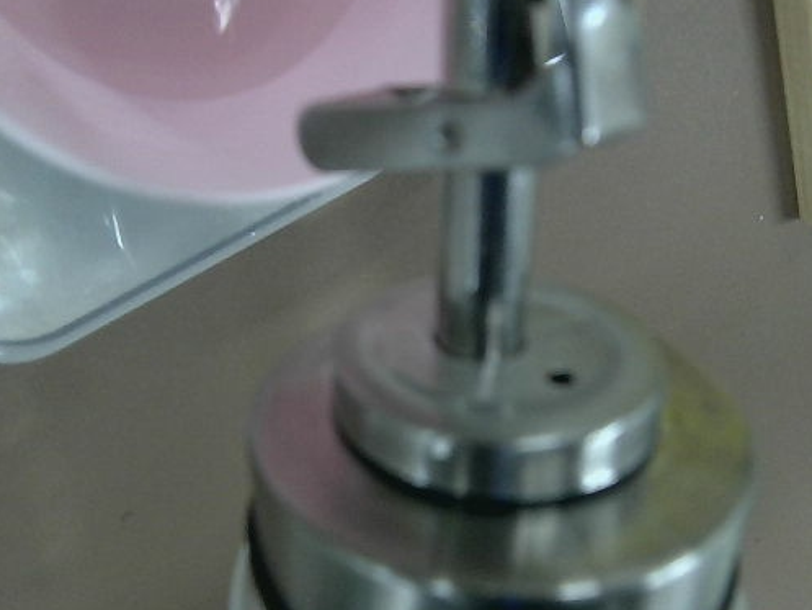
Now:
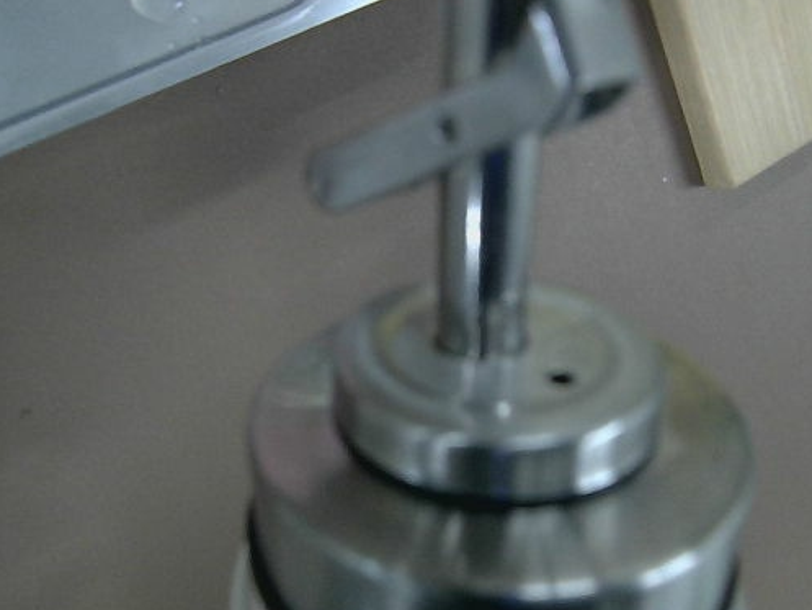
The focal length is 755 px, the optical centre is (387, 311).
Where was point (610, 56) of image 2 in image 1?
moved
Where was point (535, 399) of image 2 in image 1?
moved
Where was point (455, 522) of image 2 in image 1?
moved
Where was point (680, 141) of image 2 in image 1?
[782, 178]
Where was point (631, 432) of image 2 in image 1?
moved
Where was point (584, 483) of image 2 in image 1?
moved
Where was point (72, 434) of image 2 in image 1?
[169, 523]
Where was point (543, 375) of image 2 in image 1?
moved
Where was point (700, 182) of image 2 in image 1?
[794, 216]
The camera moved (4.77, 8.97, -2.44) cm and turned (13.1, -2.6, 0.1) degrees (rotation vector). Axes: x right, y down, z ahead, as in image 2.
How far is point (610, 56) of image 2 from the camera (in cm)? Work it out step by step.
Match in image 1: it moved, so can't triangulate
Depth ~ 10.5 cm
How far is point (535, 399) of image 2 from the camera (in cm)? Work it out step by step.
Match in image 1: it moved, so can't triangulate
Depth ~ 13.0 cm
